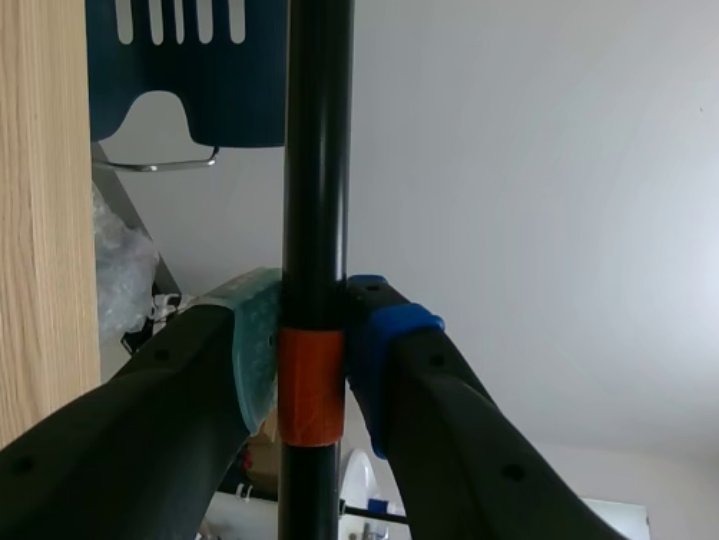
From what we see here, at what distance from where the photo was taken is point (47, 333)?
0.47 metres

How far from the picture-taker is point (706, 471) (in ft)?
6.76

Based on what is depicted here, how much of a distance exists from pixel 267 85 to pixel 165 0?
0.23 metres

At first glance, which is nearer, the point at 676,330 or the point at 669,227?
the point at 669,227

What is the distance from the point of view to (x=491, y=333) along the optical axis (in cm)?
172.0

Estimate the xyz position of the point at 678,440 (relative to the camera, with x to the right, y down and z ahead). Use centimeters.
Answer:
(115.4, 61.8, 198.2)

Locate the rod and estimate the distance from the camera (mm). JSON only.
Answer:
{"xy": [318, 152], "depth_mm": 110}

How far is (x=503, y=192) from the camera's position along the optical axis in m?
1.30

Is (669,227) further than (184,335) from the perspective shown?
Yes

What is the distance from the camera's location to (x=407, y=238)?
1478 millimetres

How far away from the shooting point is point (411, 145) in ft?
4.10

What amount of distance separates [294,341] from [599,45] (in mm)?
1091

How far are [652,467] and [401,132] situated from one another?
67.20 inches

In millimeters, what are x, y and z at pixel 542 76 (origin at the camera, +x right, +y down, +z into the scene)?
(352, -373, 1075)

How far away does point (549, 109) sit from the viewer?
1123 millimetres

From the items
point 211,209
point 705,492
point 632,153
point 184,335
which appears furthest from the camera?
point 705,492

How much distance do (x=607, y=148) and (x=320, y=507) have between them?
1205mm

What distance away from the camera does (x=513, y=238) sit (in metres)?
1.40
